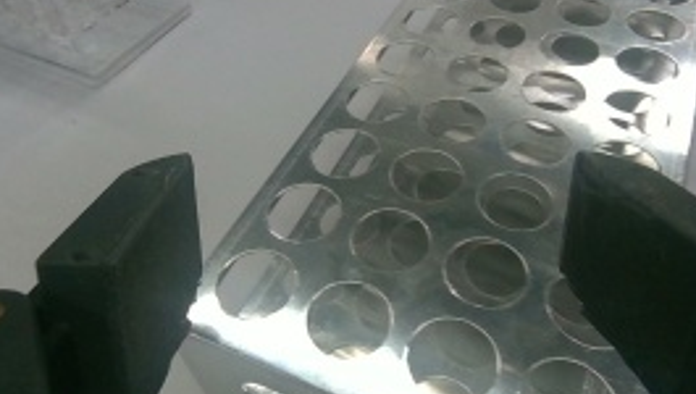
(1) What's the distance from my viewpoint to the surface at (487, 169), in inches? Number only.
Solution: 6.0
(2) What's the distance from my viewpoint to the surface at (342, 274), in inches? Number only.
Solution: 5.3
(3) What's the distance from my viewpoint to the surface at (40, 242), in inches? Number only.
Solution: 9.3
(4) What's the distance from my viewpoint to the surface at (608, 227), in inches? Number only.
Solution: 3.4
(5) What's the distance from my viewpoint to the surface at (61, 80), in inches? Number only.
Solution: 12.2
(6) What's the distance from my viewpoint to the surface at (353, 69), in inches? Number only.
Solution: 7.3
